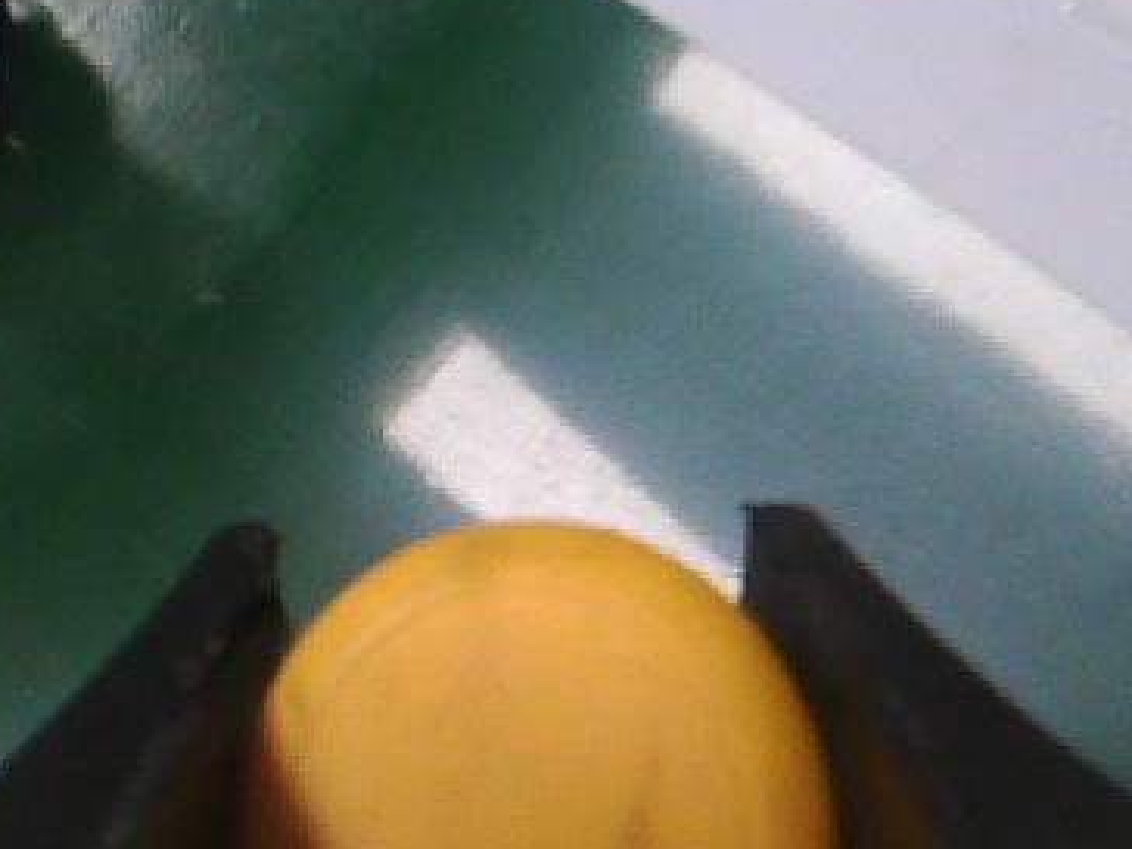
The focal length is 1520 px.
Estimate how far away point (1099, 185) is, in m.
0.28
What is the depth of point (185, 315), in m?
0.23
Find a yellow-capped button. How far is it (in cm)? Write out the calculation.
Pixel: (542, 775)
Opposite edges: (253, 761), (822, 761)
Apparent size = 822 - 253 = 569 px
Actual size ≈ 3.4 cm
Depth = focal length * actual size / apparent size = 1520 * 3.4 / 569 = 9.1 cm
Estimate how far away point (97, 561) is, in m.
0.22
